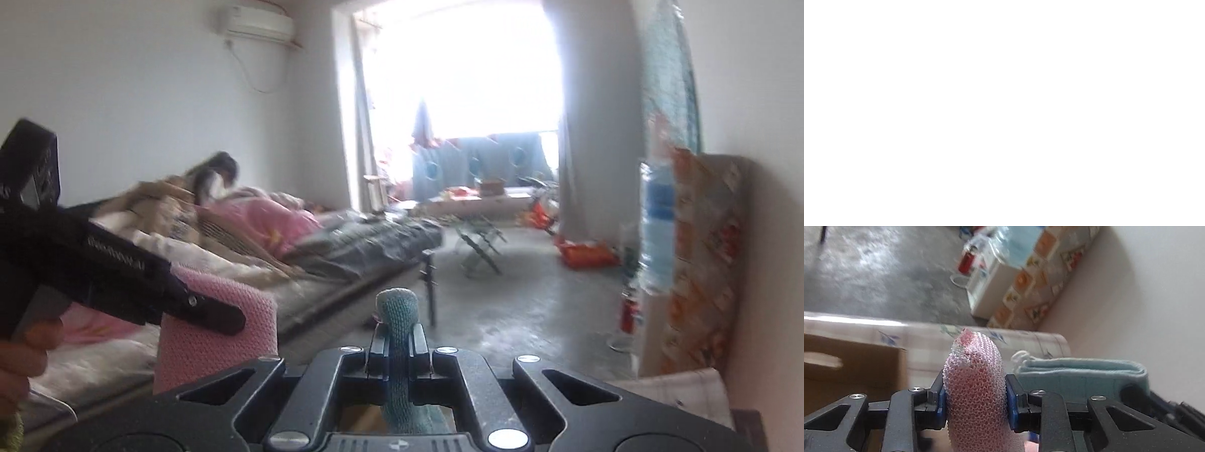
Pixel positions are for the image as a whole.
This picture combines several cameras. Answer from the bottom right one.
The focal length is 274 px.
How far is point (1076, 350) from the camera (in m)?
0.982
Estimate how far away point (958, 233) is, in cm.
222.2
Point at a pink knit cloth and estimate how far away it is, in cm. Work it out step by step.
Location: (974, 388)
Opposite edges: (946, 395), (1006, 389)
Apparent size = sqrt((1006 - 946)^2 + (395 - 389)^2) = 60 px
True size ≈ 2.5 cm
Distance = focal length * true size / apparent size = 274 * 2.5 / 60 = 11.4 cm
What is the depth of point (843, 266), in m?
1.301
